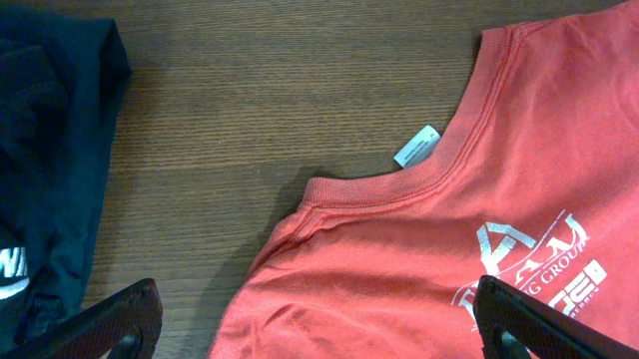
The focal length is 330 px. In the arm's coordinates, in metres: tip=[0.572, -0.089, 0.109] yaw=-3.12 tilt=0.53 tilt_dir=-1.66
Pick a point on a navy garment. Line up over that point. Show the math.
Navy garment: at (65, 70)
Going straight down, the gripper lands at: (306, 246)
Error right in the picture: about -0.122 m
Error up in the picture: about 0.092 m
Picture right, in the arm's axes = (cos(yaw), sin(yaw)) = (cos(-3.12), sin(-3.12)) = (-1.000, -0.022)
Picture up, in the arm's axes = (-sin(yaw), cos(yaw)) = (0.022, -1.000)
Move = error right * picture right + error up * picture up = -0.122 * (-1.000, -0.022) + 0.092 * (0.022, -1.000) = (0.124, -0.089) m
New position = tip + move = (0.572, -0.089) + (0.124, -0.089) = (0.696, -0.178) m
Length of the move = sqrt(0.124^2 + (-0.089)^2) = 0.153 m
Lined up already (within 0.02 m)? 0.153 >= 0.02, so no
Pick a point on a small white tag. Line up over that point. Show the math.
Small white tag: at (417, 149)
Going straight down, the gripper lands at: (306, 246)
Error right in the picture: about 0.073 m
Error up in the picture: about 0.063 m
Picture right, in the arm's axes = (cos(yaw), sin(yaw)) = (cos(-3.12), sin(-3.12)) = (-1.000, -0.022)
Picture up, in the arm's axes = (-sin(yaw), cos(yaw)) = (0.022, -1.000)
Move = error right * picture right + error up * picture up = 0.073 * (-1.000, -0.022) + 0.063 * (0.022, -1.000) = (-0.072, -0.065) m
New position = tip + move = (0.572, -0.089) + (-0.072, -0.065) = (0.500, -0.154) m
Length of the move = sqrt((-0.072)^2 + (-0.065)^2) = 0.097 m
Lined up already (within 0.02 m)? 0.097 >= 0.02, so no
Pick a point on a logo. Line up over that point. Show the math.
Logo: at (16, 262)
Going straight down, the gripper lands at: (306, 246)
Error right in the picture: about -0.146 m
Error up in the picture: about -0.005 m
Picture right, in the arm's axes = (cos(yaw), sin(yaw)) = (cos(-3.12), sin(-3.12)) = (-1.000, -0.022)
Picture up, in the arm's axes = (-sin(yaw), cos(yaw)) = (0.022, -1.000)
Move = error right * picture right + error up * picture up = -0.146 * (-1.000, -0.022) + (-0.005) * (0.022, -1.000) = (0.146, 0.008) m
New position = tip + move = (0.572, -0.089) + (0.146, 0.008) = (0.718, -0.081) m
Length of the move = sqrt(0.146^2 + 0.008^2) = 0.146 m
Lined up already (within 0.02 m)? 0.146 >= 0.02, so no
